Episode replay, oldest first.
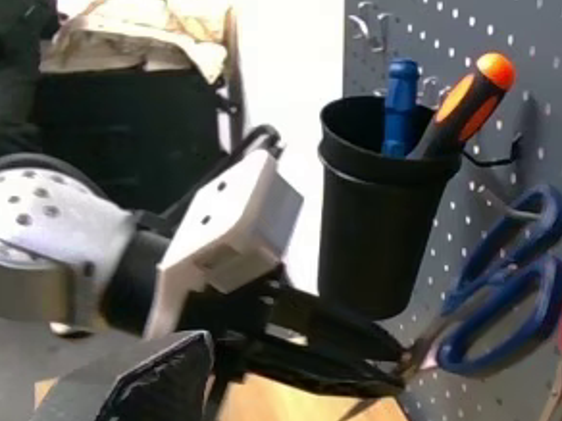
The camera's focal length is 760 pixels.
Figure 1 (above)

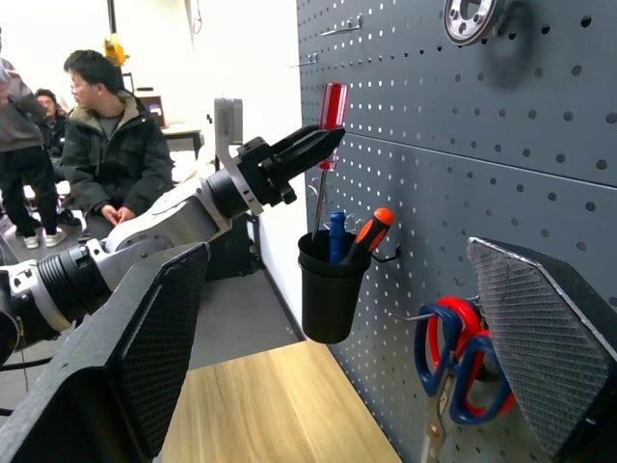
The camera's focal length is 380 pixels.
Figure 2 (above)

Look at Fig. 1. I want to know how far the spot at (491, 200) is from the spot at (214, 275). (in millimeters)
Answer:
approximately 203 mm
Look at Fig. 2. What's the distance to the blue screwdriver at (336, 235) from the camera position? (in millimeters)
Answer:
approximately 445 mm
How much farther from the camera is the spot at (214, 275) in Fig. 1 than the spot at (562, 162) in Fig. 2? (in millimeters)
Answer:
104 mm
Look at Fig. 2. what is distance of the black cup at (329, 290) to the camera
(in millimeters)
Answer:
approximately 423 mm
